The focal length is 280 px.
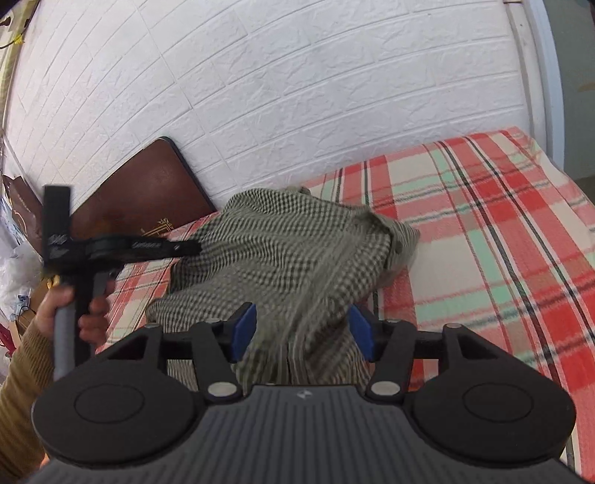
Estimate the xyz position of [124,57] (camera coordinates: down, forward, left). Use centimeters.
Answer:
(-44.3, 44.1, 42.7)

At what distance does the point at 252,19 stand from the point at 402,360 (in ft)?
1.86

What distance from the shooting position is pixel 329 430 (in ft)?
0.15

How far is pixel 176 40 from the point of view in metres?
0.42

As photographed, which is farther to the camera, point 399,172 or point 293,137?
point 293,137

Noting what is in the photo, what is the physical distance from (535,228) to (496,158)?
16.0cm

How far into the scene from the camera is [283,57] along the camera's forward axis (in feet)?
1.44

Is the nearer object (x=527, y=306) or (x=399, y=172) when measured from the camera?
(x=527, y=306)

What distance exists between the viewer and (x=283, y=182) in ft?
2.04

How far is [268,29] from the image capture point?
1.314ft

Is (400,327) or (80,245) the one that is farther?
(80,245)

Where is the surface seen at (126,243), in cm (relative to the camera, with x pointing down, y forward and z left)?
(-0.1, 20.2, 15.2)

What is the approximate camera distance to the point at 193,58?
0.45 m

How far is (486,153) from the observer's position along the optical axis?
0.35 metres

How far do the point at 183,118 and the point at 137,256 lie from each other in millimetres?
464

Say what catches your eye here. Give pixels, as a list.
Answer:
- mustard ribbed sleeve [22, 391]

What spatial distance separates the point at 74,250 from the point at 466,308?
364mm

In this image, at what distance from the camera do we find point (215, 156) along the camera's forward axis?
0.60 metres
